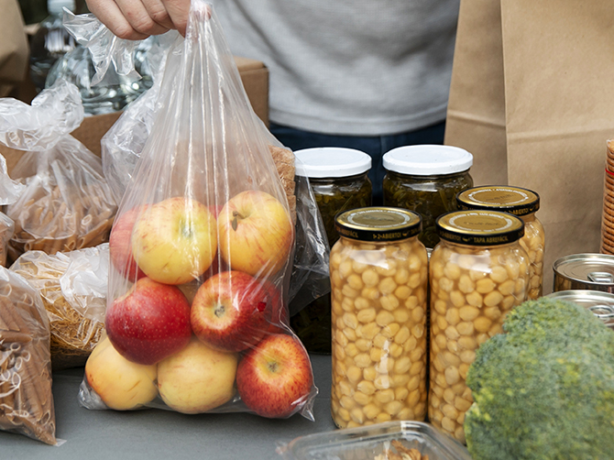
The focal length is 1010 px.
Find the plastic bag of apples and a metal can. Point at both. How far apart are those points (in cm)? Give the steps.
Plastic bag of apples: pixel (201, 253), depth ≈ 77.5 cm
Metal can: pixel (608, 312), depth ≈ 74.2 cm
Offset in the image plane ≈ 30.6 cm
Depth offset = 77.5 - 74.2 = 3.3 cm
Distance = √(offset in the image plane² + depth offset²) = √(30.6² + 3.3²) = 30.8 cm
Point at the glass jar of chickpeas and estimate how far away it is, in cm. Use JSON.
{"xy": [469, 302], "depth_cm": 73.6}
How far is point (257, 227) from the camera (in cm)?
79.9
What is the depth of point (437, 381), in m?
0.772
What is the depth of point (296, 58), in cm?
112.6
